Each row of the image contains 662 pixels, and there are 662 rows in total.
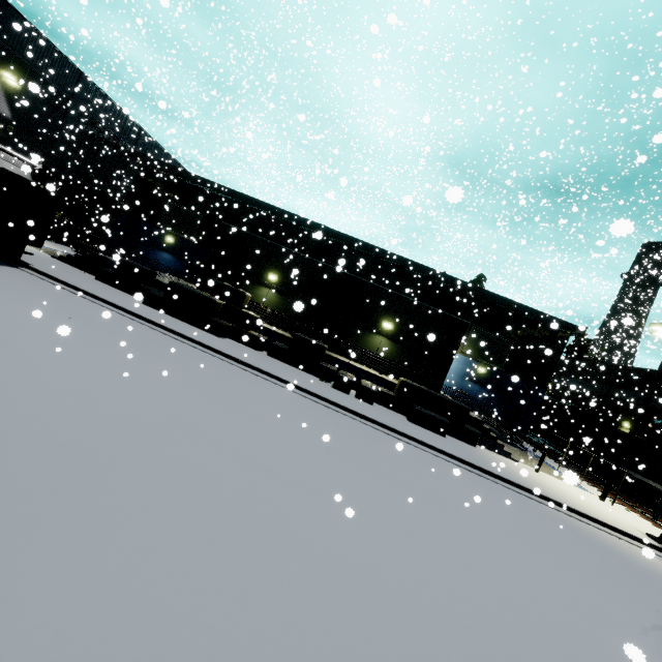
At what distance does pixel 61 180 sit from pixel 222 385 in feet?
105

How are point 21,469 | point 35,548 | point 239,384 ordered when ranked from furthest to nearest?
point 239,384
point 21,469
point 35,548

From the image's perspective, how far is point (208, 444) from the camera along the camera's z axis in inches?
280

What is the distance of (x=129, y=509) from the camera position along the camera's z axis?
4.55 m

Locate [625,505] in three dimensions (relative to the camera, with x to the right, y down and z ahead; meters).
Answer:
(16.95, 10.04, 19.06)

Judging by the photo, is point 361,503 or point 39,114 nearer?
point 361,503

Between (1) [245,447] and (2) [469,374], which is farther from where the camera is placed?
(2) [469,374]

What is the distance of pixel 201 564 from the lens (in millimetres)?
4172

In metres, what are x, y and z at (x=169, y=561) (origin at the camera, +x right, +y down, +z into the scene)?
(-1.97, 2.79, 4.02)

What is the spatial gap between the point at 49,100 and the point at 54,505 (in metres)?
38.2

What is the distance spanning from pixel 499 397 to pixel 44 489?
3013cm

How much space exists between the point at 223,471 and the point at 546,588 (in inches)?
287

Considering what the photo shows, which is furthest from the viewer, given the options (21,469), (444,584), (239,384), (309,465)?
(239,384)

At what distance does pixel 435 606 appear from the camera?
517 centimetres

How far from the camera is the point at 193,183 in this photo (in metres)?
30.2

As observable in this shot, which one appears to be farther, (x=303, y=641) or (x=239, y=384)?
(x=239, y=384)

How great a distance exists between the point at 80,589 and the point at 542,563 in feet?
31.8

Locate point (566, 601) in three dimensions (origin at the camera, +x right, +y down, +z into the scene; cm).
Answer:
(491, 564, 690)

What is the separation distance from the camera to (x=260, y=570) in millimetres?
4457

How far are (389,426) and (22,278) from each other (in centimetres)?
1702

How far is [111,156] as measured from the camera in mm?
35250

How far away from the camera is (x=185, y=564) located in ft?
13.4

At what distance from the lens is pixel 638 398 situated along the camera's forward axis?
31.8m
